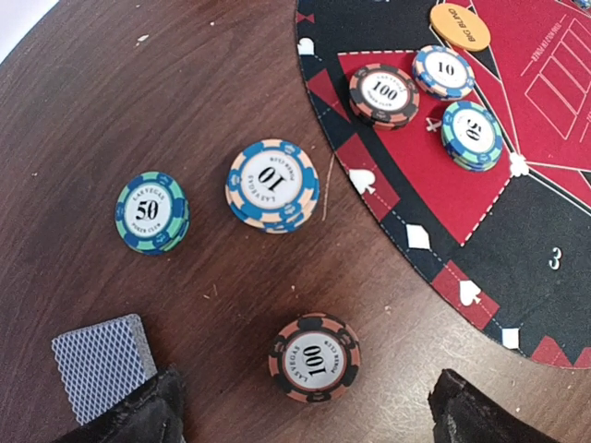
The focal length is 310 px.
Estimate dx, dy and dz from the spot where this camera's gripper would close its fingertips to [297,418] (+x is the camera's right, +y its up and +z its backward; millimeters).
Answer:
(-4, -45, -49)

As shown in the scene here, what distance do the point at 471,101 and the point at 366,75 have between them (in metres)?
0.072

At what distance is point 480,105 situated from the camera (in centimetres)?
16.6

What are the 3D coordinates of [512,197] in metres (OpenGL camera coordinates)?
(0.124, 0.020, -0.157)

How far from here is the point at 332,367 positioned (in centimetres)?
12.8

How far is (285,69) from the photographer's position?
0.172 m

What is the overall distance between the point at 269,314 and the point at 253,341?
17mm

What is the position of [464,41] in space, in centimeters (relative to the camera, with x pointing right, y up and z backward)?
(11.3, 13.4, -17.1)

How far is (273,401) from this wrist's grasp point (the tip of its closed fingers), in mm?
64

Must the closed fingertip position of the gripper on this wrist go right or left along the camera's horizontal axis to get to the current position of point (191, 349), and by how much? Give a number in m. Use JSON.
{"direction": "left", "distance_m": 0.060}

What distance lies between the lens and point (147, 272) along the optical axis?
15.4 centimetres

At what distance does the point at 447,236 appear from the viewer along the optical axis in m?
0.154

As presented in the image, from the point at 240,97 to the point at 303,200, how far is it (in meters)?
0.081

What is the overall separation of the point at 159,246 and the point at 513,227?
19.4 centimetres

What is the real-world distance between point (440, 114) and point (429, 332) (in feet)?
0.409

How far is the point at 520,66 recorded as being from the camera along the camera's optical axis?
17.3 cm

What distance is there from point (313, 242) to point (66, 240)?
154 millimetres

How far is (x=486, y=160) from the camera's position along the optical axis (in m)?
0.150

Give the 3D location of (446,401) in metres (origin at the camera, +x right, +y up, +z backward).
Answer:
(0.043, -0.052, -0.078)

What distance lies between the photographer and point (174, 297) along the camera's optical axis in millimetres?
152

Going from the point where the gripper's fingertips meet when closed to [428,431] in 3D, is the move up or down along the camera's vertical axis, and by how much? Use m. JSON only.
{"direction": "down", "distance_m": 0.059}

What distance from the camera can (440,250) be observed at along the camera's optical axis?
15.3cm
